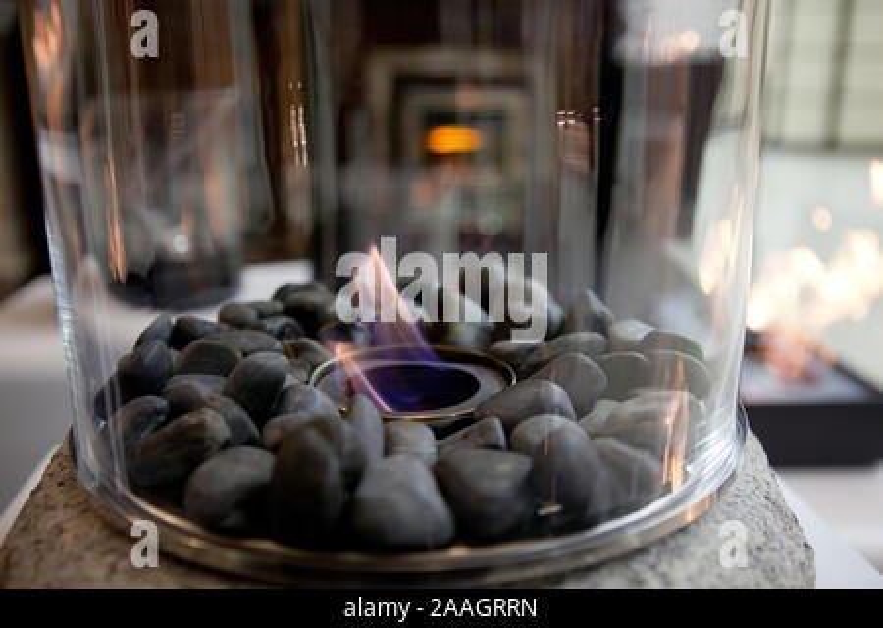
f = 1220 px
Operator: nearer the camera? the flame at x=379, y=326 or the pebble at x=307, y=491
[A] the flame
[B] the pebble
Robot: B
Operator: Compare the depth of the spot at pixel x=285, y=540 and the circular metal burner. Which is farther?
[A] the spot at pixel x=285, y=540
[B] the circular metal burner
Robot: B
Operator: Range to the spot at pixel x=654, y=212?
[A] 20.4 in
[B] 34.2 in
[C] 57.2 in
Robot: A
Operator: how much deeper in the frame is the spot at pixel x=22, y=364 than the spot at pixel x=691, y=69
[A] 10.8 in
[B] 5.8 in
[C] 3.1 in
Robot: A
